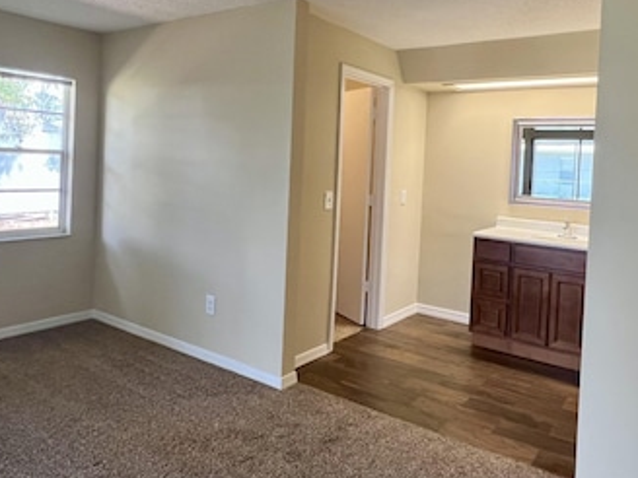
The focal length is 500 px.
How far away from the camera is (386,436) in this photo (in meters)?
2.76

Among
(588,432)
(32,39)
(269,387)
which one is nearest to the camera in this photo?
(588,432)

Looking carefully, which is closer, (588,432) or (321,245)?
(588,432)

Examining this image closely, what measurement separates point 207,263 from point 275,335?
769 mm

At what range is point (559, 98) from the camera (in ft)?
12.9

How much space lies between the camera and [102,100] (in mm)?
4414

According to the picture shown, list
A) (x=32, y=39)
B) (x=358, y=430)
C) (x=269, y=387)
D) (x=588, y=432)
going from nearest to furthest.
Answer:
(x=588, y=432) → (x=358, y=430) → (x=269, y=387) → (x=32, y=39)

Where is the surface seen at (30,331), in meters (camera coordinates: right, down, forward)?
(-2.20, 0.67, 4.30)

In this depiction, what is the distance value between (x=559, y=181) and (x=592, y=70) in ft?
3.68

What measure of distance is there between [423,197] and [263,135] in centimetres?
210

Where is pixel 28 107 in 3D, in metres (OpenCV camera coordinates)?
(-2.27, -1.08, 4.14)

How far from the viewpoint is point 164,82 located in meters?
3.85

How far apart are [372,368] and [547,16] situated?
2.66 metres

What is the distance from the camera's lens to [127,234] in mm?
4282

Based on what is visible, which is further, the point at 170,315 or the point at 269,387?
the point at 170,315

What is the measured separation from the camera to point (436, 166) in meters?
4.65

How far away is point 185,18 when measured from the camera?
12.0ft

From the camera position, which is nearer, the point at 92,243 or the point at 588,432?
the point at 588,432

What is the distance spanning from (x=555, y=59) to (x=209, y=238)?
280 centimetres

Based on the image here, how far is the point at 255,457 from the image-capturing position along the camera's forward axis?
2.61 m

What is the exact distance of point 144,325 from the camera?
4207 mm

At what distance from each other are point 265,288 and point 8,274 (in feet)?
7.11

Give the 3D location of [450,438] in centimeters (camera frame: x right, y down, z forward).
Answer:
(72, 104, 275)
